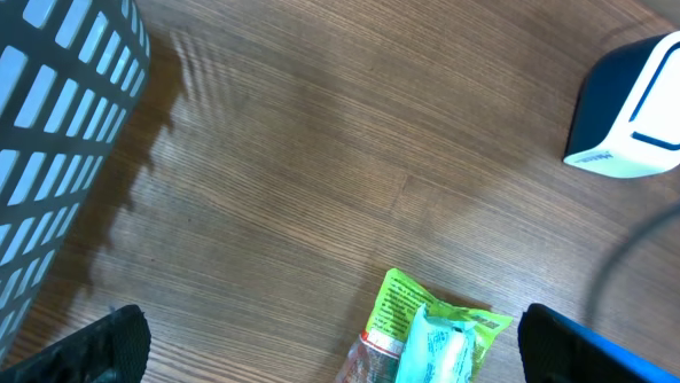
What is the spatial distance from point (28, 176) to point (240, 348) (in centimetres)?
21.8

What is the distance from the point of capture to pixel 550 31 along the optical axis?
1.259 feet

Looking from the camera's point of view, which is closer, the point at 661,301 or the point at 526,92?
the point at 526,92

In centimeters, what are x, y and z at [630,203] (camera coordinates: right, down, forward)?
(32.2, 1.3, 41.2)

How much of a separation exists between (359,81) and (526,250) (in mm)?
243

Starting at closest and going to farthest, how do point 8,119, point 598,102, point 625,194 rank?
point 8,119 → point 598,102 → point 625,194

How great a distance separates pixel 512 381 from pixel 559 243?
0.15 metres

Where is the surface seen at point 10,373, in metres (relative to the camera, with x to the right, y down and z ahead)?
(-0.055, 0.030, 0.061)

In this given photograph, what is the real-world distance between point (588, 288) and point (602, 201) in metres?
0.10

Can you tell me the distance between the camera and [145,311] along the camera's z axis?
31.3cm

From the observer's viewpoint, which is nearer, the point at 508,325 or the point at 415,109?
the point at 415,109

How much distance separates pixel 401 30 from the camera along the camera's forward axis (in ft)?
1.15

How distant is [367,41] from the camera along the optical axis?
0.34m

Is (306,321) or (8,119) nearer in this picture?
(8,119)

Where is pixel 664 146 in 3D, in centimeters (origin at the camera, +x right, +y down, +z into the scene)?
(29.3, -4.1, 33.5)

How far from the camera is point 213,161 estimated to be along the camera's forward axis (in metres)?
0.32

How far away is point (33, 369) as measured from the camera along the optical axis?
0.06 meters

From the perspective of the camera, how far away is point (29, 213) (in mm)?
207

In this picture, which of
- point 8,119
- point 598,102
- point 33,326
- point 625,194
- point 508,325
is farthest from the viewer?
point 625,194

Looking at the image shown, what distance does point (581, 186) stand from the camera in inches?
15.67

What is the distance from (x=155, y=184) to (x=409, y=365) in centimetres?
26.5

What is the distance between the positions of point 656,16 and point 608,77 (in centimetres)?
14.3

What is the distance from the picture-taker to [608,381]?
6.5cm
